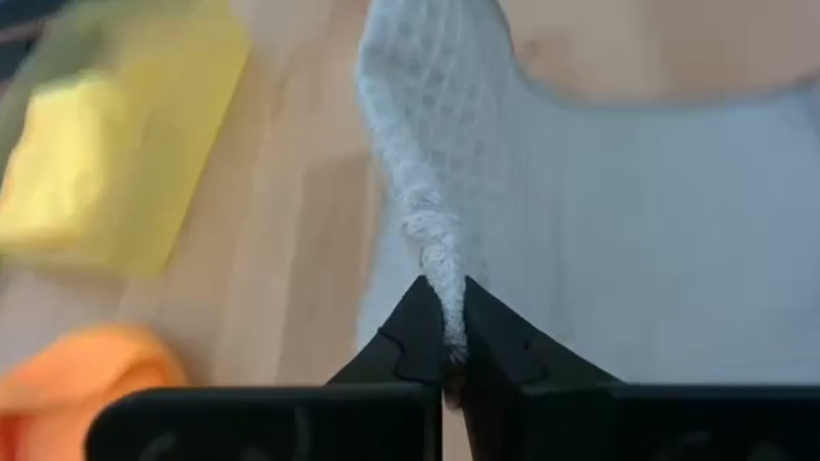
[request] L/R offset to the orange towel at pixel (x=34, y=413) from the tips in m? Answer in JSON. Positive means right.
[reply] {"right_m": -0.22}
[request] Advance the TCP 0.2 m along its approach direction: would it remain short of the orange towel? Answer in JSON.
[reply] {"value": false}
